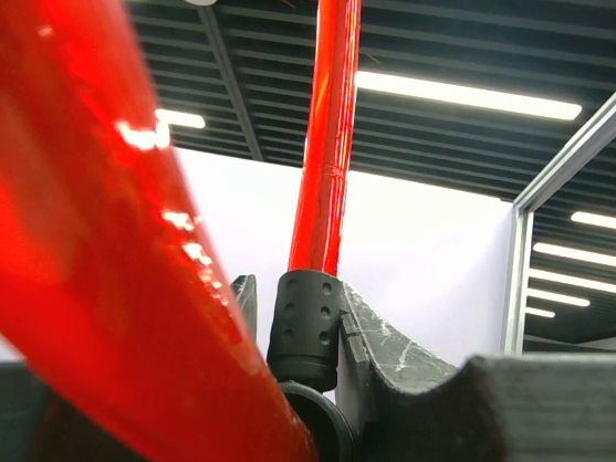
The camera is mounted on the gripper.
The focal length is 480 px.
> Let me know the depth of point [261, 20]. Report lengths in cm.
Roughly 235.4 centimeters from the viewpoint.
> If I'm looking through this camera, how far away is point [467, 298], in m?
Somewhere near 0.889 meters.
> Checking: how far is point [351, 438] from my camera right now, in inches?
Point [351, 438] sits about 3.5 inches away.
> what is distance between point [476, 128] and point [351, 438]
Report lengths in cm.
Straight line: 275.8 centimeters.
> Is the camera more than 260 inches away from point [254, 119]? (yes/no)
No.
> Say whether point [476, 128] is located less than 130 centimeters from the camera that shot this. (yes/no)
No.
